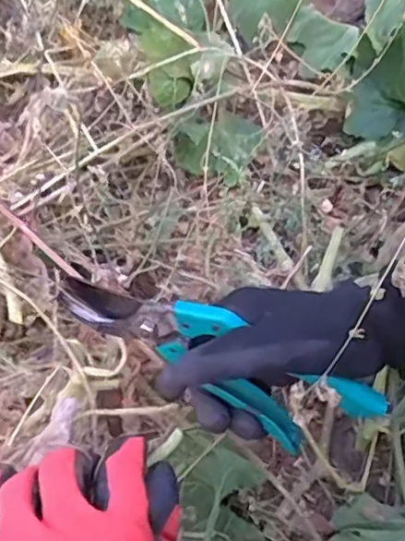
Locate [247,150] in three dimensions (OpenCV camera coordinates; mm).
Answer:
(51, -135, 685)

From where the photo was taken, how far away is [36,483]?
26.9cm

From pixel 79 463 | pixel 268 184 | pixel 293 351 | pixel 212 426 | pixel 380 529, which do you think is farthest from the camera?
pixel 268 184

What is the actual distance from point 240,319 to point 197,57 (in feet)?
1.36

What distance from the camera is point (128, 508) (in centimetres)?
25.8

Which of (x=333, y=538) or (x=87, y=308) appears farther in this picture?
(x=333, y=538)

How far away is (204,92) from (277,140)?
98 mm

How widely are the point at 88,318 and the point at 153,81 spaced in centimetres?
36.7

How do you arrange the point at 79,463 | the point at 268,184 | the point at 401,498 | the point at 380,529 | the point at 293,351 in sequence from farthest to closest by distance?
the point at 268,184, the point at 401,498, the point at 380,529, the point at 293,351, the point at 79,463

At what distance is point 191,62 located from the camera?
670mm

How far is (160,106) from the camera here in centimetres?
67.0

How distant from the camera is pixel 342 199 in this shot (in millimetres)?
713

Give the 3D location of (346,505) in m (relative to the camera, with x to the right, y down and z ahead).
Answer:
(0.127, 0.207, 0.521)

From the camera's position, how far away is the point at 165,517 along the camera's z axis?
0.945ft

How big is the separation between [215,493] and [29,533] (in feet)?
1.04

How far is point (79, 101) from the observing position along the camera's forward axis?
0.67 m

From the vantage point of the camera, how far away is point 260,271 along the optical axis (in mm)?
540

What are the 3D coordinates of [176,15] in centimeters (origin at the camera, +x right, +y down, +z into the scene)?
(-3.0, -29.1, 70.1)

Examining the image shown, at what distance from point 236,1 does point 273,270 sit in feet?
1.32

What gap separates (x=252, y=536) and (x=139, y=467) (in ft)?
1.07

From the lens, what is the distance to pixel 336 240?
513 mm

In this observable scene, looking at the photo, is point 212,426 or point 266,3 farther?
point 266,3

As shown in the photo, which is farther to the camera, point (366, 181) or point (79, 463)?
point (366, 181)
